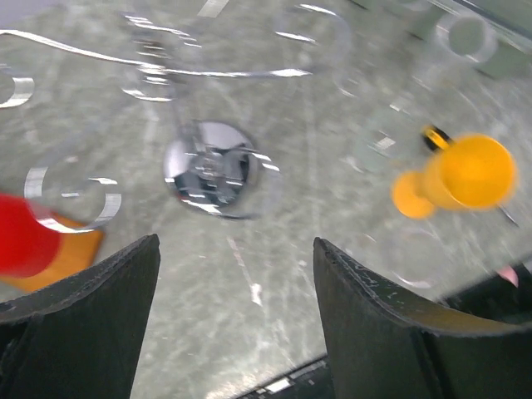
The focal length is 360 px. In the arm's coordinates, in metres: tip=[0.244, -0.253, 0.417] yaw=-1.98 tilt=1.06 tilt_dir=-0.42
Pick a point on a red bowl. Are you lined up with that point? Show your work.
Red bowl: at (5, 245)
Where the gripper would land if lowered straight down: (241, 259)
Offset right in the image ≈ -0.209 m
Offset up in the image ≈ 0.006 m
Image right, in the arm's axes = (cos(yaw), sin(yaw)) = (cos(-1.98), sin(-1.98)) = (-0.398, -0.917)
Image up, in the arm's axes = (-sin(yaw), cos(yaw)) = (0.917, -0.398)
Move = offset right · image right + offset up · image up = -0.209 · (-0.398, -0.917) + 0.006 · (0.917, -0.398) = (0.089, 0.189) m
Goal = tip + move = (0.244, -0.253) + (0.089, 0.189) = (0.333, -0.064) m
Length of the move = √(0.089² + 0.189²) = 0.209 m
Lined up (within 0.02 m)? 0.209 ≥ 0.02, so no
